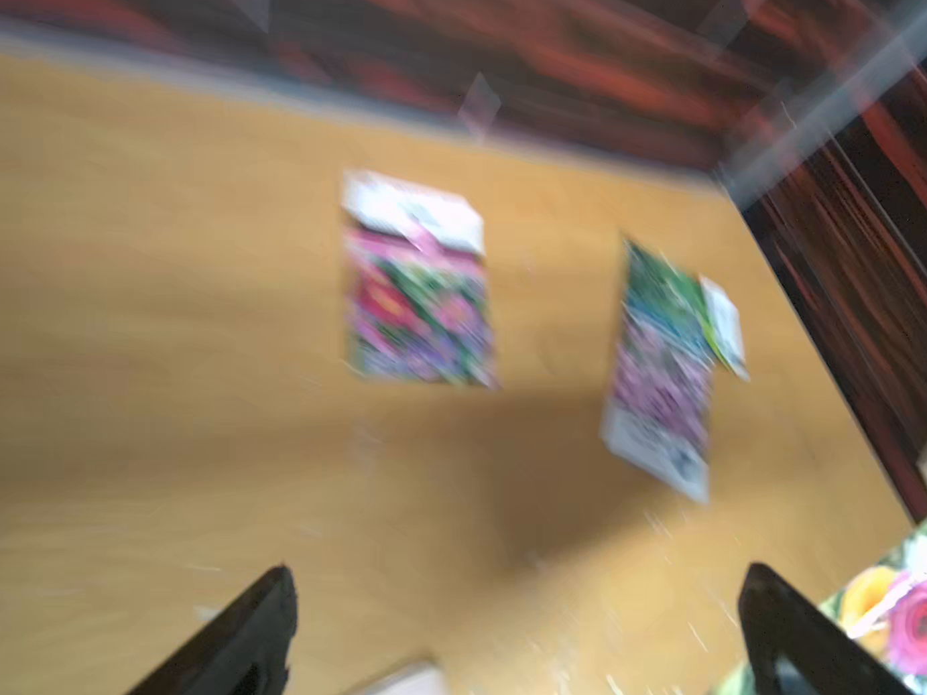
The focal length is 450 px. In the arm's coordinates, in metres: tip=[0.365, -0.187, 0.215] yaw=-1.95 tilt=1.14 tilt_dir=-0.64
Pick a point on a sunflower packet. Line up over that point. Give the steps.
Sunflower packet: at (419, 335)
Spot straight below the gripper: (325, 633)
Gap right in the image ~ 0.030 m
Gap up in the image ~ 0.185 m
Image right, in the arm's axes = (cos(yaw), sin(yaw)) = (cos(-1.95), sin(-1.95)) = (-0.370, -0.929)
Image up, in the arm's axes = (-sin(yaw), cos(yaw)) = (0.929, -0.370)
Move = gap right * image right + gap up * image up = 0.030 * (-0.370, -0.929) + 0.185 * (0.929, -0.370) = (0.161, -0.096) m
Goal = tip + move = (0.365, -0.187) + (0.161, -0.096) = (0.526, -0.283) m
Length of the move = sqrt(0.161**2 + (-0.096)**2) = 0.187 m
Lined up before the move (within 0.02 m)? 0.187 >= 0.02, so no
